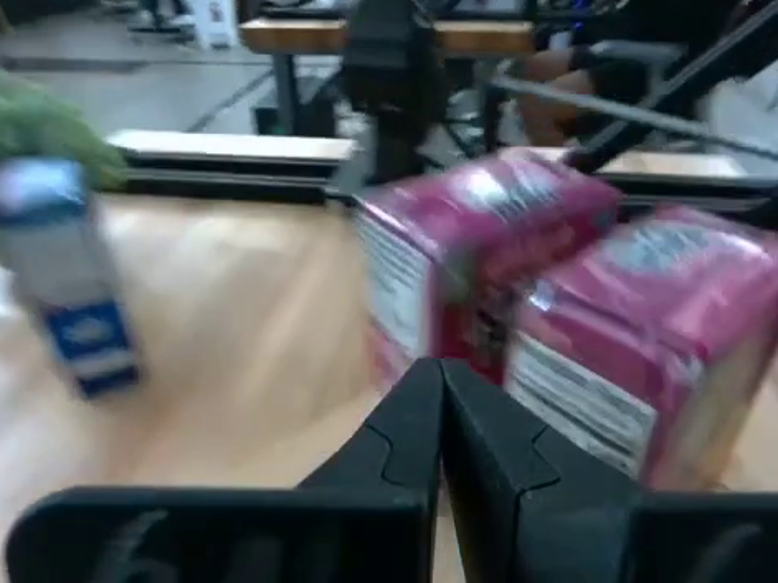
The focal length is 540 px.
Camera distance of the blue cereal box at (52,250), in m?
0.271 m from the camera.

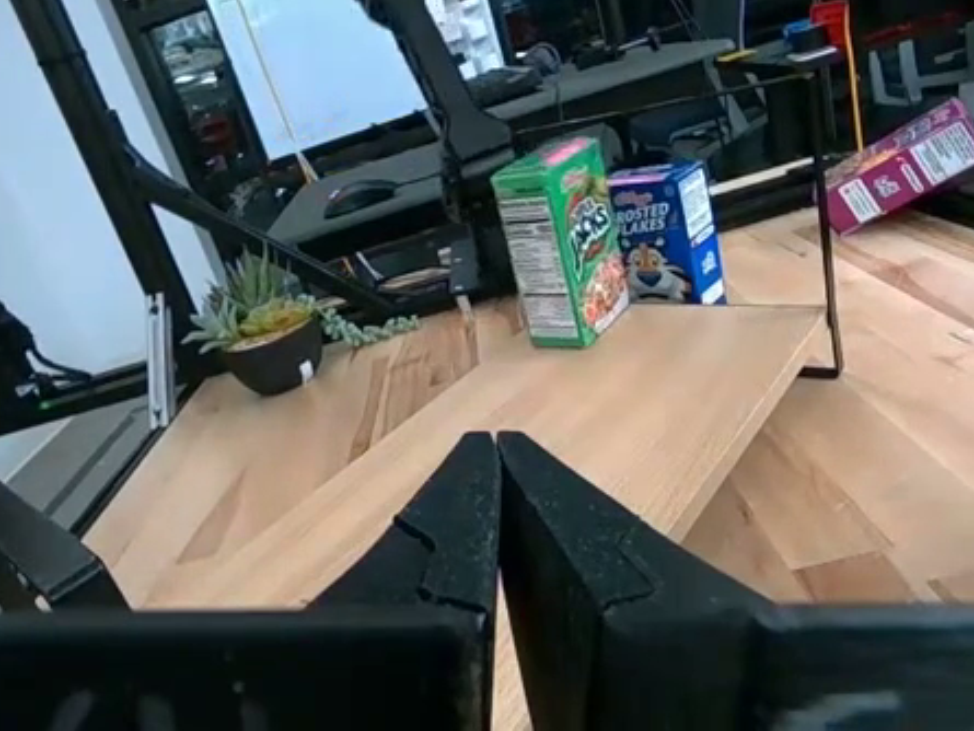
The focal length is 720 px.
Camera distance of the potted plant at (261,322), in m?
0.677 m from the camera.

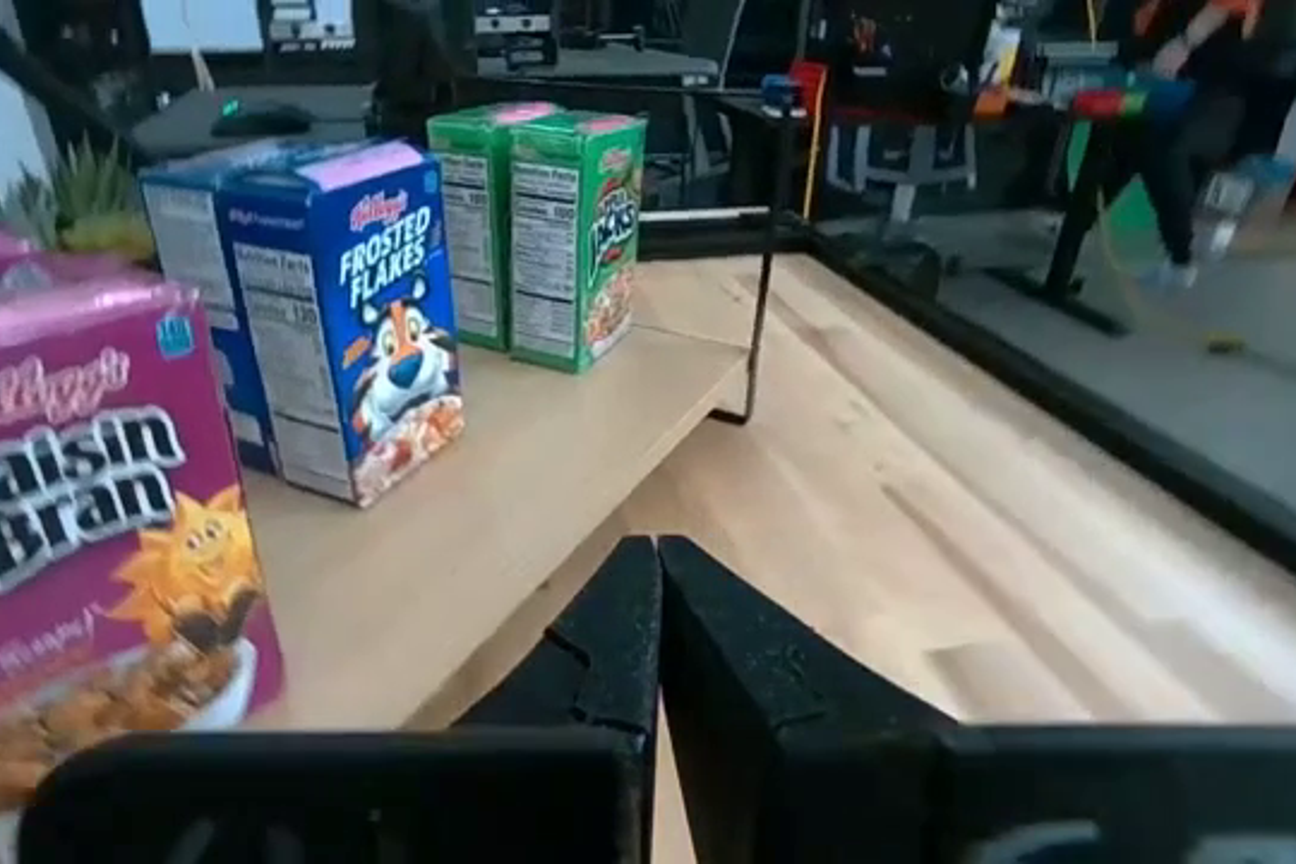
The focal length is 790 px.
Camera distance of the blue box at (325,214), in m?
0.255 m from the camera.

